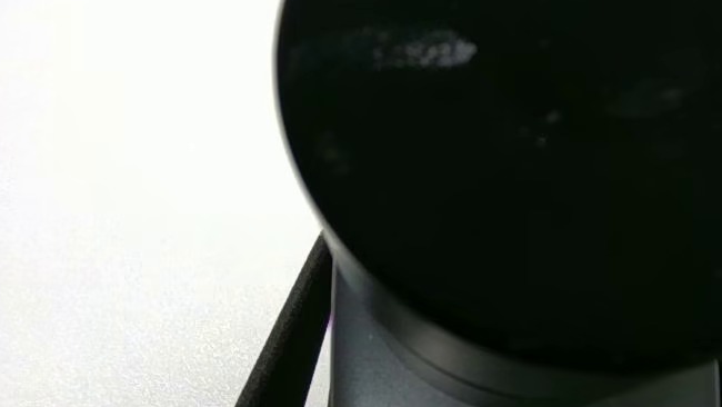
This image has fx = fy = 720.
[request] Looking at this photo, what's the depth of the surface at (102, 294)? I need it in cm. Reply in plain English.
[reply] In camera coordinates, the surface at (102, 294) has a depth of 19.5 cm.
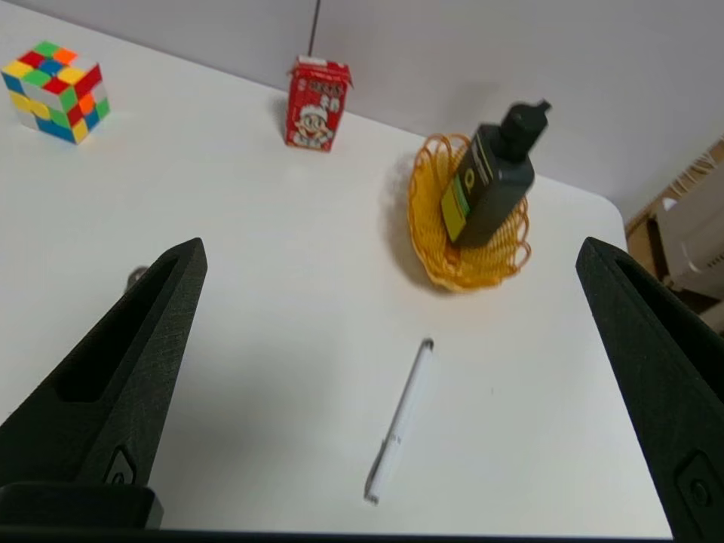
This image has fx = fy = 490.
[request] Looking at this photo, what's the depth of the surface at (186, 489)? I need it in cm. Reply in plain English.
[reply] In camera coordinates, the surface at (186, 489) has a depth of 31.0 cm.
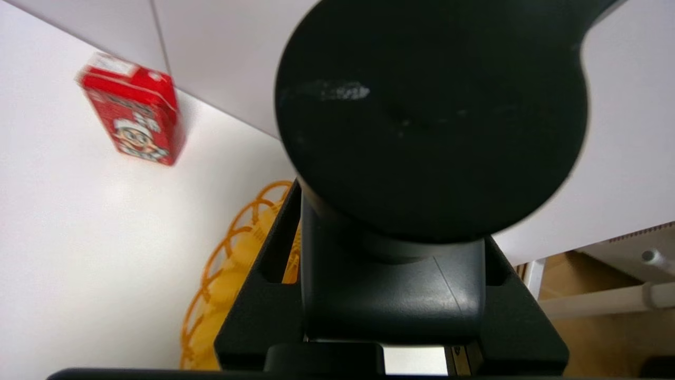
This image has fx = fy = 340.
[request] Looking at this photo, what's the depth of the surface at (654, 62)? I need it in cm. Reply in plain English.
[reply] In camera coordinates, the surface at (654, 62) has a depth of 17.0 cm.
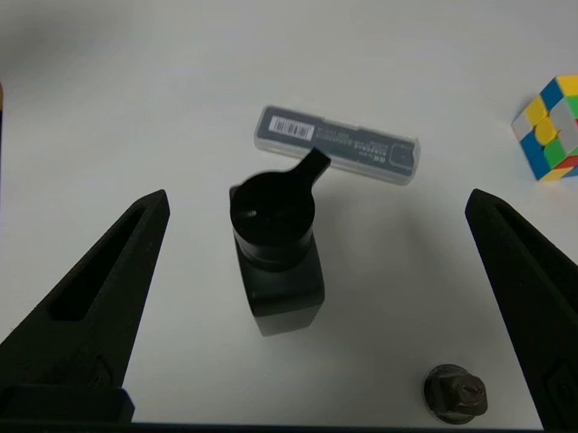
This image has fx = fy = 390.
[request] Looking at this photo, what's the depth of the surface at (326, 26)? I need it in cm. Reply in plain English.
[reply] In camera coordinates, the surface at (326, 26) has a depth of 37.5 cm.
